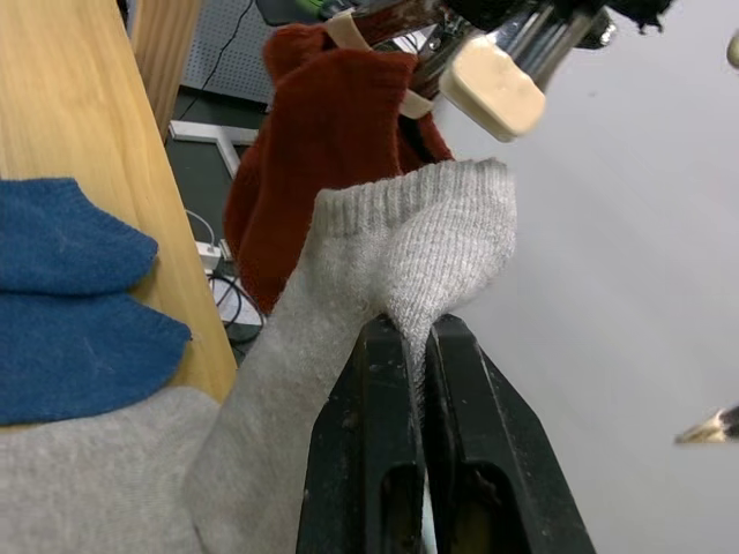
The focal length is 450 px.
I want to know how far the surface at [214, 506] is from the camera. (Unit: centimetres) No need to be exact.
Somewhere near 15 cm.
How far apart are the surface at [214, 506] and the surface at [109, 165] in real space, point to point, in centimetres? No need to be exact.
It's about 27 cm.
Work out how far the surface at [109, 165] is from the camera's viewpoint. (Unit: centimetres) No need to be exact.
Its depth is about 33 cm.
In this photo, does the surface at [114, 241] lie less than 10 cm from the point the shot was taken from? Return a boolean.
false
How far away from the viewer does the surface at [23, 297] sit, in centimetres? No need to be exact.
Estimated at 23 cm.
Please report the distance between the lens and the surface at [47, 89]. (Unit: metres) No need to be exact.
It's roughly 0.35 m from the lens.
